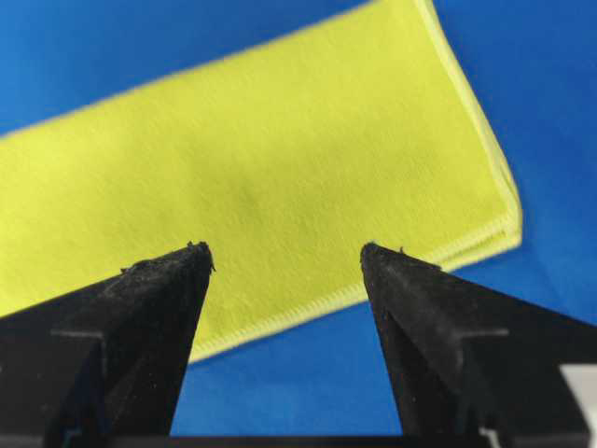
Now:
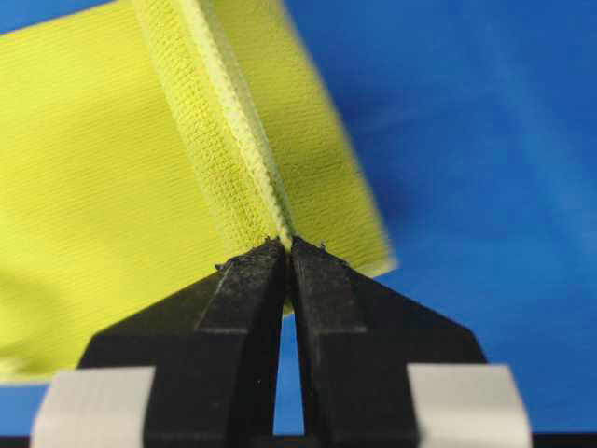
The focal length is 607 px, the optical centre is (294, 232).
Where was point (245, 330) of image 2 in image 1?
on the gripper
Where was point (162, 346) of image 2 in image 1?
on the gripper
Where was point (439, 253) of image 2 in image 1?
hidden
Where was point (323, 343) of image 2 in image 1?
on the gripper
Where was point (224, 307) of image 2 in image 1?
on the gripper
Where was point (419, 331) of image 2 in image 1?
on the gripper
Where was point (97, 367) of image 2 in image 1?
on the gripper
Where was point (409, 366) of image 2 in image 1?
on the gripper
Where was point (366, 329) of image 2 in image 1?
on the gripper
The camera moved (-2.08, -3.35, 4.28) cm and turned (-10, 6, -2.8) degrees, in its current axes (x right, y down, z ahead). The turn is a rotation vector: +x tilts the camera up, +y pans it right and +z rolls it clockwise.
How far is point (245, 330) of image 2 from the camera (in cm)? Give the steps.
Same point in image 1: it moves with the camera, so can't triangulate
Estimated depth ≈ 9.0 cm
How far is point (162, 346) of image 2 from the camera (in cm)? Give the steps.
Same point in image 1: it moves with the camera, so can't triangulate
Estimated depth ≈ 8.2 cm
